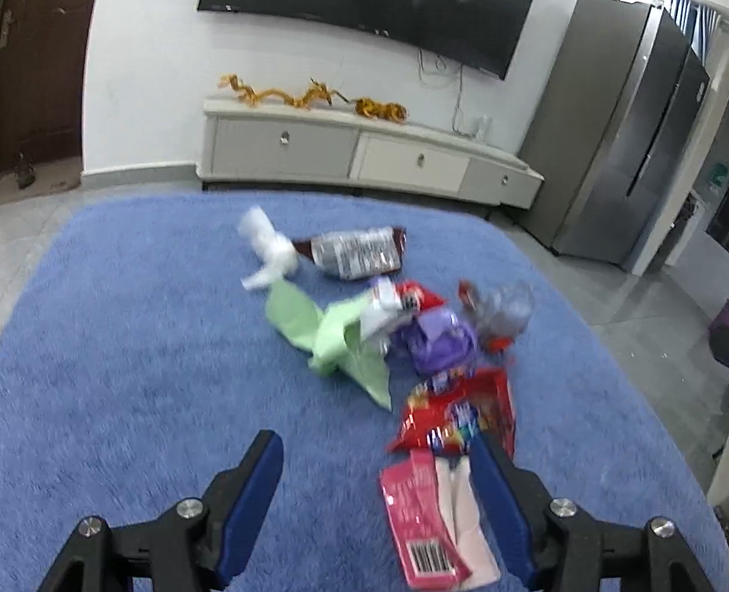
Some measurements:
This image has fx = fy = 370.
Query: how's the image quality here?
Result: It's evenly lit but a bit soft and blurry, so most of the fine print on the packaging can't be read.
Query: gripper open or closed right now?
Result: Open, nothing held
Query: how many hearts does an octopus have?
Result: An octopus has three hearts.
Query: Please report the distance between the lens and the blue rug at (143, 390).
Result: ~0.189 metres
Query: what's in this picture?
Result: A gripper's two fingers reach over a blue surface scattered with crumpled wrappers and packets, with a low cabinet, a TV and a fridge in the background.
